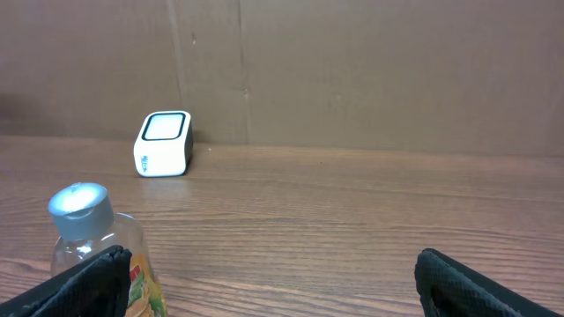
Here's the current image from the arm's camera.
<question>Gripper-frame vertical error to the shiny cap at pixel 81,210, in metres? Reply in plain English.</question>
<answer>The gripper should go 0.030m down.</answer>
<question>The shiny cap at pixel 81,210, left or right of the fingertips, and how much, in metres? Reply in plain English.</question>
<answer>Roughly 0.121m to the left.</answer>
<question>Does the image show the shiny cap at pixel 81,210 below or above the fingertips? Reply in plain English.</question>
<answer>The shiny cap at pixel 81,210 appears above the fingertips in the image.</answer>
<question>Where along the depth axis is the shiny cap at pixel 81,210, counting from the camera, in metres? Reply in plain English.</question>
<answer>Maybe 0.173m.</answer>
